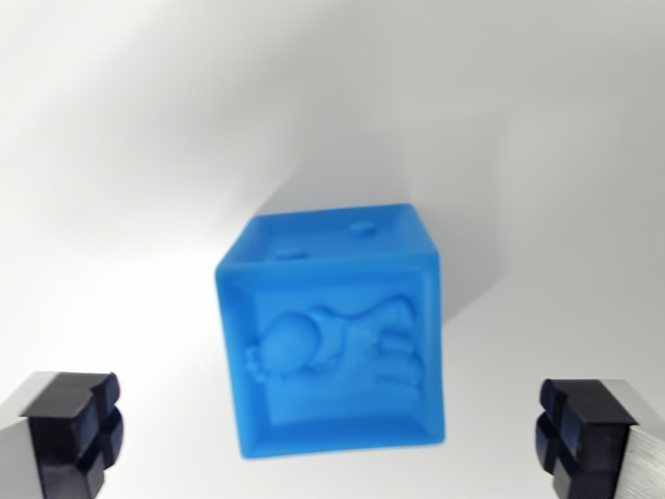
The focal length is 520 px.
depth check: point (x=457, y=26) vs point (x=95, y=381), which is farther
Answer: Checking point (x=457, y=26) against point (x=95, y=381), the farther from the camera turns out to be point (x=457, y=26).
